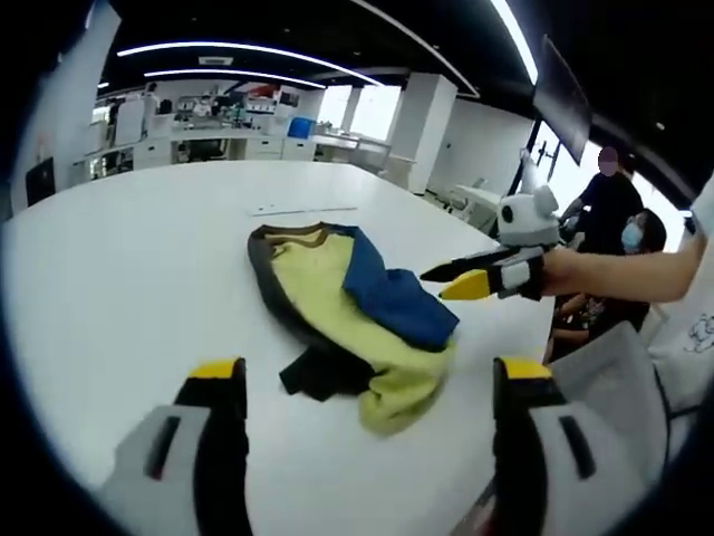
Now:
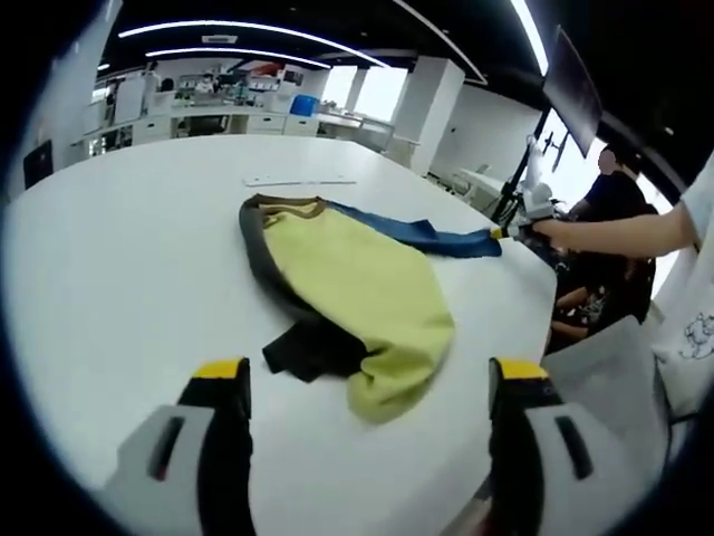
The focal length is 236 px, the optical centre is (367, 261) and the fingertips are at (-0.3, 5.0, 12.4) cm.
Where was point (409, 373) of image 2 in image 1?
[414, 389]
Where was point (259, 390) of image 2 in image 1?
[277, 410]
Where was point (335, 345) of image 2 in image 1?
[345, 367]
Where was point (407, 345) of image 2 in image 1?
[410, 365]
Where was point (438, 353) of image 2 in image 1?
[440, 370]
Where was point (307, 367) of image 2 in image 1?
[320, 388]
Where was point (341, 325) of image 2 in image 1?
[350, 349]
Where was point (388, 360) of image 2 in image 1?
[394, 378]
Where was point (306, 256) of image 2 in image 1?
[313, 285]
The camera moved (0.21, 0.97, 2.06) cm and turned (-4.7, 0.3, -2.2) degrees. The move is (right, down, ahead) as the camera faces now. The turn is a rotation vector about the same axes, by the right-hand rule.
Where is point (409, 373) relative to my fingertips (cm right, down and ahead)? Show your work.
In image 1: (414, 389)
Lens distortion: too large to triangulate
Estimated depth: about 17.4 cm
Right of the camera: about 3.4 cm
Down from the camera: about 9.1 cm
From the fingertips = (right, down, depth) - fingertips = (3.4, 9.1, 17.4) - (-0.3, 5.0, 12.4) = (3.7, 4.1, 5.0) cm
Between the fingers? no
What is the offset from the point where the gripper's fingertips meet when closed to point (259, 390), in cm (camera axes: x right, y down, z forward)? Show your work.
In image 1: (277, 410)
Lens distortion: noticeable, but triangulation still works here
With the camera's turn undone = (277, 410) rotated by (4.7, -0.3, 2.2) degrees = (275, 381)
Shift in x = 275 - 259 = 16 px
Pixels from centre = 275 - 367 = -92 px
Depth = (focal length * move right - pixels from centre * move ahead) / shift = (236 * 0.21 - (-92) * 2.06) / 16 = (49.56 - (-189.52)) / 16 = 239.08 / 16 = 14.9 cm
Right of the camera: about -8.4 cm
Down from the camera: about 9.9 cm
From the fingertips = (right, down, depth) - fingertips = (-8.4, 9.9, 14.9) - (-0.3, 5.0, 12.4) = (-8.1, 4.9, 2.5) cm
Between the fingers? no
